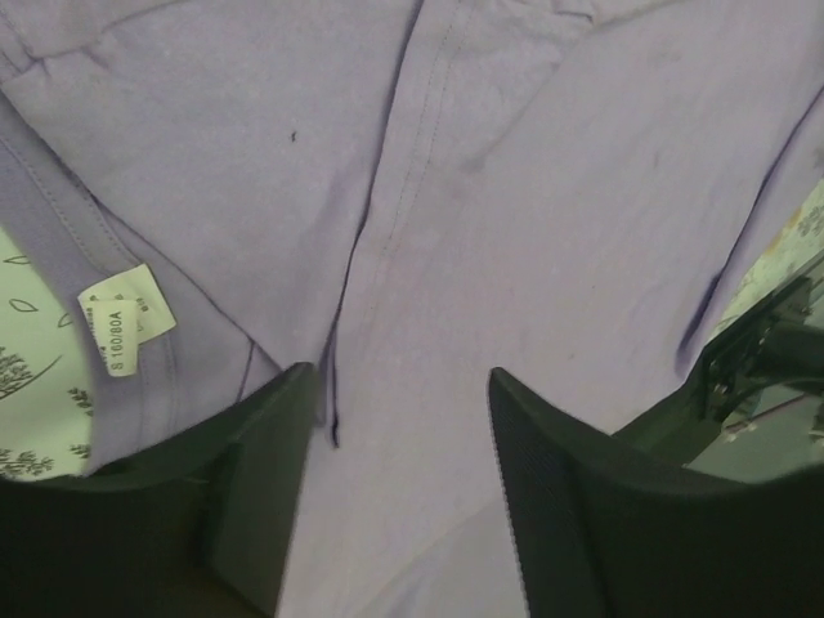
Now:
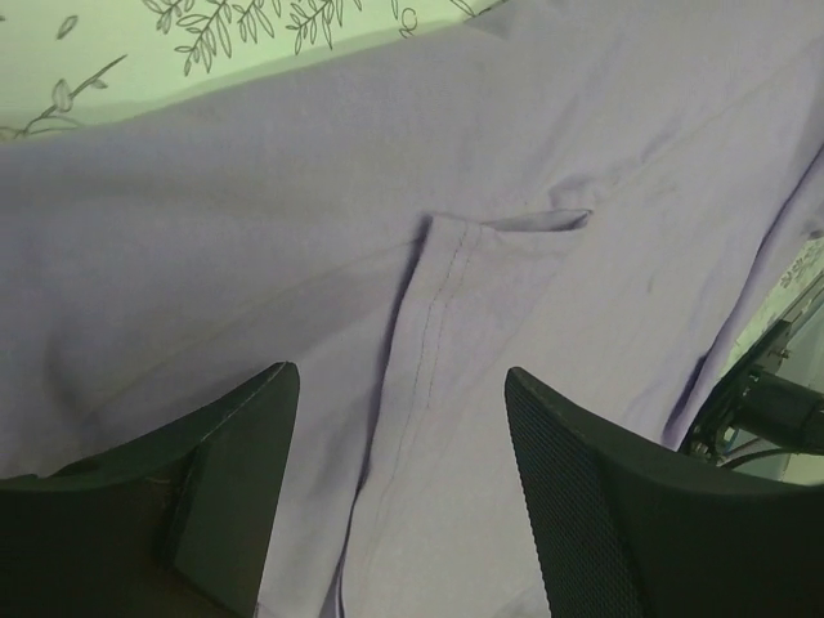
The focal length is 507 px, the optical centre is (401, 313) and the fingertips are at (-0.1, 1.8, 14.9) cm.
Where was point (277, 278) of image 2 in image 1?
out of view
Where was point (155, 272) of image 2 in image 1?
out of view
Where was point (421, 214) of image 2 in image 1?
out of view
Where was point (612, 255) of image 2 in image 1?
[615, 102]
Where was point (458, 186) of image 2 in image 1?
out of view
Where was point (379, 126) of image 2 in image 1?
out of view
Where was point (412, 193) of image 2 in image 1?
out of view
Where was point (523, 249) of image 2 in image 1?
[523, 22]
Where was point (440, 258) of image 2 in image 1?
[444, 4]
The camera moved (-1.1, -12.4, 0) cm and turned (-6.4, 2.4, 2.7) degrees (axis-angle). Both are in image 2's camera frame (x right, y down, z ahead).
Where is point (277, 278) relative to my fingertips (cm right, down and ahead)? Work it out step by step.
In image 1: out of view, so can't triangulate
Depth by eye ≈ 15.2 cm
Right of the camera = (x − centre x) × depth ÷ focal length = (277 − 401) × 15.2 ÷ 507 = -3.7 cm
Down from the camera = (y − centre y) × depth ÷ focal length = (278 − 313) × 15.2 ÷ 507 = -1.0 cm
Offset = (right, down, depth) − fingertips = (-3.7, -1.0, 15.2) − (-0.1, 1.8, 14.9) = (-3.6, -2.8, 0.3) cm
Between the fingers? no
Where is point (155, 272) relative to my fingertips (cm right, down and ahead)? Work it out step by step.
In image 1: out of view, so can't triangulate
Depth by eye ≈ 13.0 cm
Right of the camera = (x − centre x) × depth ÷ focal length = (155 − 401) × 13.0 ÷ 507 = -6.3 cm
Down from the camera = (y − centre y) × depth ÷ focal length = (272 − 313) × 13.0 ÷ 507 = -1.1 cm
Offset = (right, down, depth) − fingertips = (-6.3, -1.1, 13.0) − (-0.1, 1.8, 14.9) = (-6.2, -2.9, -1.9) cm
Between the fingers? no
